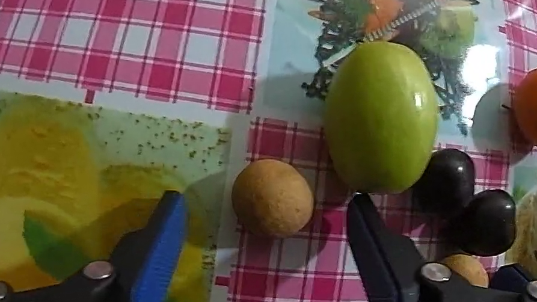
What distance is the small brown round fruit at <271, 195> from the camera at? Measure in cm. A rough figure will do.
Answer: approximately 11 centimetres
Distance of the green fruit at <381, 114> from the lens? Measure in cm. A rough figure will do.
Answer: approximately 10 centimetres
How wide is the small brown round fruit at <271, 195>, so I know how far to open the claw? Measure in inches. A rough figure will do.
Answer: approximately 1 inch
